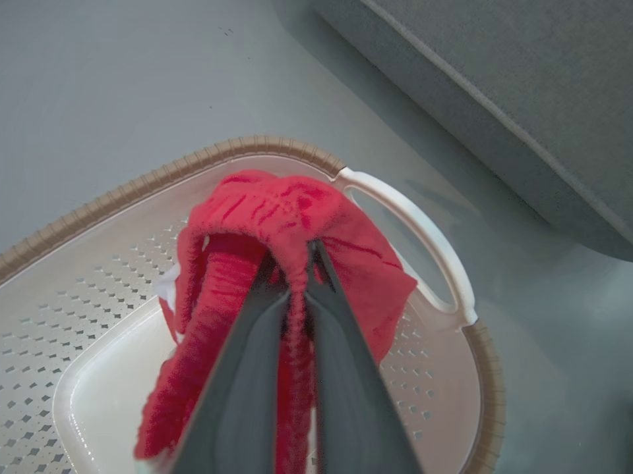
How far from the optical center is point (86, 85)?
365 mm

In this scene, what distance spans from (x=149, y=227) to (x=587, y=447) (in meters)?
0.477

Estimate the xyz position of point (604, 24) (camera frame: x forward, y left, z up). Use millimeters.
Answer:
(210, -188, 139)

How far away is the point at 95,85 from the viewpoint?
368mm

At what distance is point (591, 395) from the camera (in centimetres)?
36.9

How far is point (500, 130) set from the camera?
0.308 m

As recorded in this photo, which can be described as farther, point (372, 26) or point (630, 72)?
point (372, 26)

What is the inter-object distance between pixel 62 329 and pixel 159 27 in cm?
41.8

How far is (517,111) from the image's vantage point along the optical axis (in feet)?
0.933

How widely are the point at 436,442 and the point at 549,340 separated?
0.848 feet

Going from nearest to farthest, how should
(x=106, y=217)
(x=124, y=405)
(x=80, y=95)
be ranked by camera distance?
(x=106, y=217)
(x=124, y=405)
(x=80, y=95)

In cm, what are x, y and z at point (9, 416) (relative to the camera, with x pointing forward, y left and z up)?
(18.7, 20.1, -11.9)

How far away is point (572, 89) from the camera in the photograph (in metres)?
0.246

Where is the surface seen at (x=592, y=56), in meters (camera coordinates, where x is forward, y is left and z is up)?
(0.225, -0.191, 0.125)

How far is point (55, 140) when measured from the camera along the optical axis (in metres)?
0.335

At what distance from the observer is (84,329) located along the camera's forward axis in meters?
0.226

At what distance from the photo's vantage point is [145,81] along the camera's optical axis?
384mm

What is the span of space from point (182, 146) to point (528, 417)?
18.84 inches

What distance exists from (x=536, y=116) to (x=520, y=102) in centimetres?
1.8

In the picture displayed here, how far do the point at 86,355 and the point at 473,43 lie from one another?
415 mm

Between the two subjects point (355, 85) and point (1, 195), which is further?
point (355, 85)

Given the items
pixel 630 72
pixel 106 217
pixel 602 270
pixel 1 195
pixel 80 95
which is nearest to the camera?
pixel 106 217

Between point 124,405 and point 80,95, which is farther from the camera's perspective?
point 80,95
